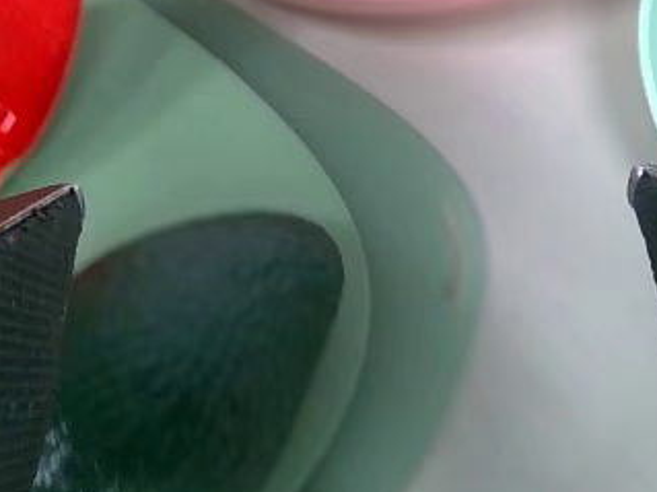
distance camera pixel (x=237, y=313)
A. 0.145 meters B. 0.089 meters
A. 0.145 meters
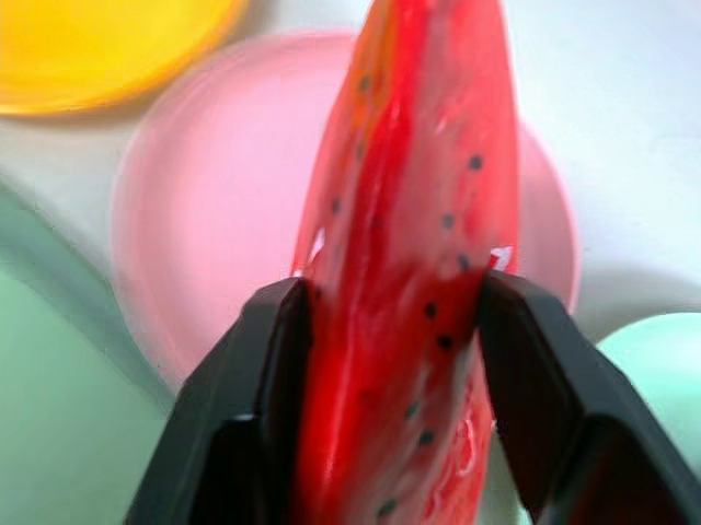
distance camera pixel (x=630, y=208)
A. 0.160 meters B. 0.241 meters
B. 0.241 meters
